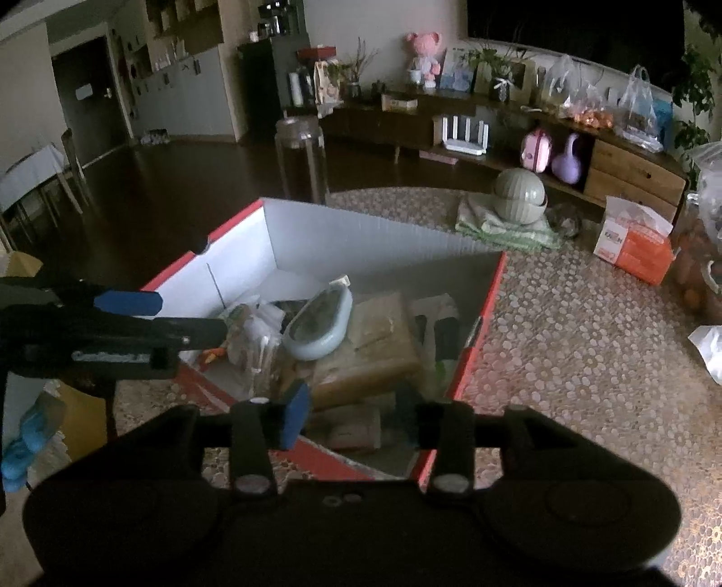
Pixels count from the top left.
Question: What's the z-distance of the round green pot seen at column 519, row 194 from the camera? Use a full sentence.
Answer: The z-distance from the camera to the round green pot seen at column 519, row 194 is 429mm.

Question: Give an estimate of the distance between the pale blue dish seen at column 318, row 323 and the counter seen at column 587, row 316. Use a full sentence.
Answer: The pale blue dish seen at column 318, row 323 and the counter seen at column 587, row 316 sit about 322mm from each other.

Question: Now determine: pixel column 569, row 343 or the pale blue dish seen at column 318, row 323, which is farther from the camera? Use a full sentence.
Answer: Looking at pixel column 569, row 343 and the pale blue dish seen at column 318, row 323, the one further back is pixel column 569, row 343.

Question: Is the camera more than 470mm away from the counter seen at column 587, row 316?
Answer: No.

